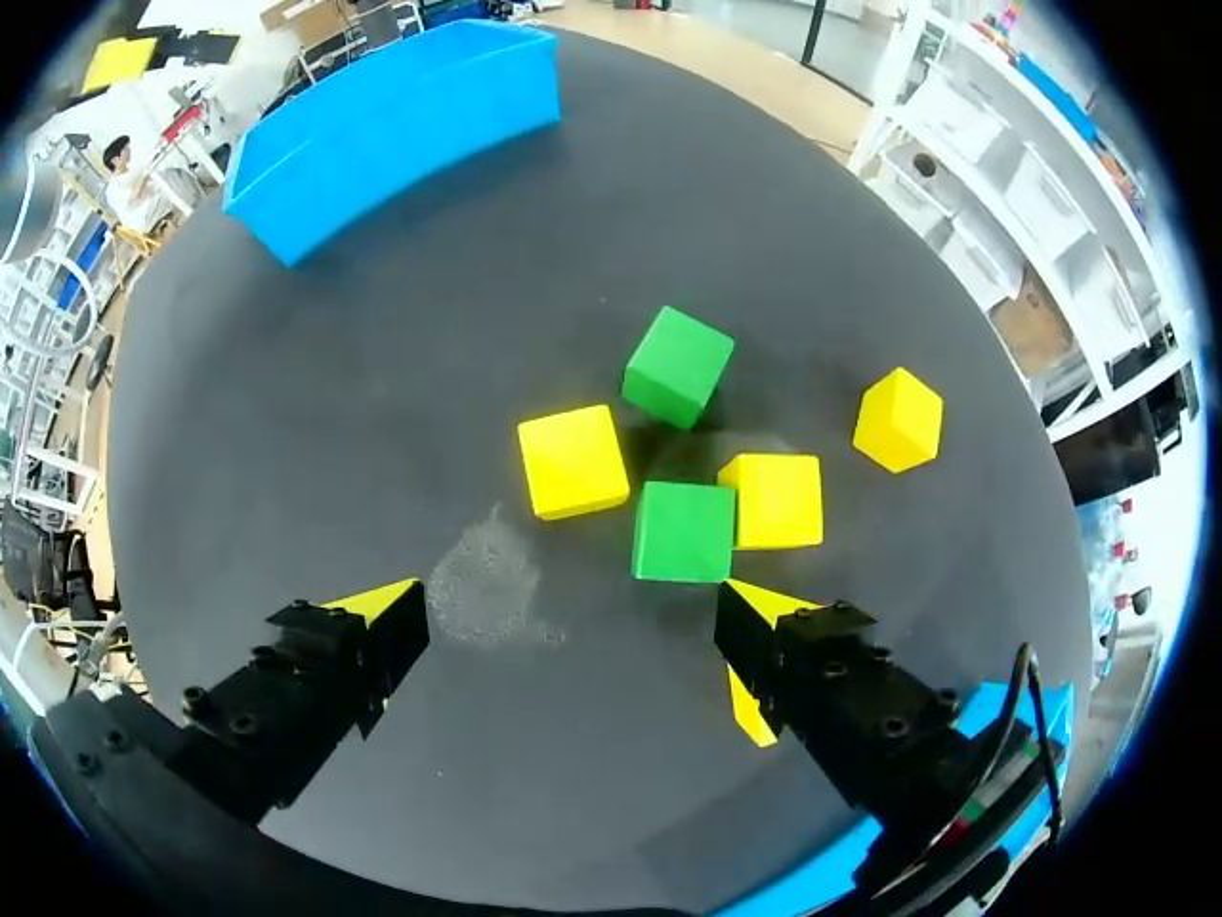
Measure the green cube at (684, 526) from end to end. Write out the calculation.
True size: about 2.9 cm
Edges: (681, 581), (688, 484)
Apparent size = sqrt((688 - 681)^2 + (581 - 484)^2) = 97 px
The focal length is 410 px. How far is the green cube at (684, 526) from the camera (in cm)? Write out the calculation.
Depth = focal length * true size / apparent size = 410 * 2.9 / 97 = 12.3 cm
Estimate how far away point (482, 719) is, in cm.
12.6
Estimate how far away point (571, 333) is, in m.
0.166
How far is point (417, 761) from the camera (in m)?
0.120
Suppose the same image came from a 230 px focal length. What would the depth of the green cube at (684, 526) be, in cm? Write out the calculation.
Depth = focal length * true size / apparent size = 230 * 2.9 / 97 = 6.9 cm
